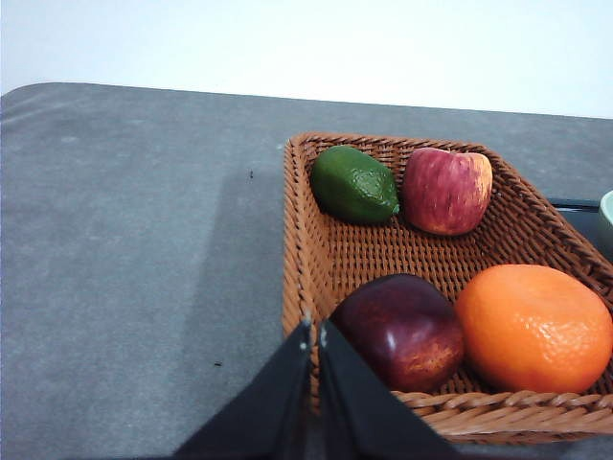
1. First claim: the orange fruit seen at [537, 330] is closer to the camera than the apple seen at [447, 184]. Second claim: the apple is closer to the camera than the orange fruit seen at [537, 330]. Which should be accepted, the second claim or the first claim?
The first claim
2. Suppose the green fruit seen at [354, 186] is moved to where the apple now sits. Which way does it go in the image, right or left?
Right
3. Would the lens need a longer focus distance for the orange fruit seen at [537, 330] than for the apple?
No
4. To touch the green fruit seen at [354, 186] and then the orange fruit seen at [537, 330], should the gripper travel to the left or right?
Right
